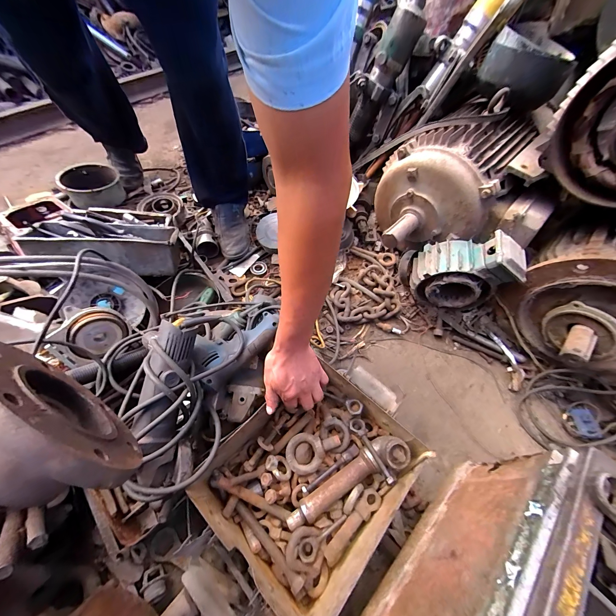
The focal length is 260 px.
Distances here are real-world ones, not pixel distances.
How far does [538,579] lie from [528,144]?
0.844 m

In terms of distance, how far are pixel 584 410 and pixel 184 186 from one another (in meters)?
1.346

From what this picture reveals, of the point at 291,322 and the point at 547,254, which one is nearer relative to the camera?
the point at 291,322

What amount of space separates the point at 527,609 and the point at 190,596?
0.394 m

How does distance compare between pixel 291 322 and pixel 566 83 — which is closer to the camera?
pixel 291 322

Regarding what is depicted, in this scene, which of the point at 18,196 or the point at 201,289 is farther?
the point at 18,196

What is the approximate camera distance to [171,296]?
2.079 feet

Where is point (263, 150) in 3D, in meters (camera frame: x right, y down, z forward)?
(-0.146, -0.512, 0.850)

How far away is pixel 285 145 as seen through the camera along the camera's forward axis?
0.240 meters

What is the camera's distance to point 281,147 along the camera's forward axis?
246mm

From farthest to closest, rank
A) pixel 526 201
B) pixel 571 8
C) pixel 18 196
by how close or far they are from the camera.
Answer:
pixel 18 196 → pixel 571 8 → pixel 526 201

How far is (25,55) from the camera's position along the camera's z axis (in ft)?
1.544

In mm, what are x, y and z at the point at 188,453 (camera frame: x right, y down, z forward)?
(-187, 228, 409)

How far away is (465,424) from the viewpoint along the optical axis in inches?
24.01

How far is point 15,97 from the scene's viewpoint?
111.0cm

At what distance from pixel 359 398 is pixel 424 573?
241 mm

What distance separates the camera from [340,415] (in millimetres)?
511

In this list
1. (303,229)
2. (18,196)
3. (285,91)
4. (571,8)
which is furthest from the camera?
(18,196)

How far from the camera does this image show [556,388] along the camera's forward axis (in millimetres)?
625

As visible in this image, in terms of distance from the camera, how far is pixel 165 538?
0.477m

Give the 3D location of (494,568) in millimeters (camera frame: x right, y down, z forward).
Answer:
(184, 258, 259)

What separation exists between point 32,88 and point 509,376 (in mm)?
2113

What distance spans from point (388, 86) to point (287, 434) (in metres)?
0.947
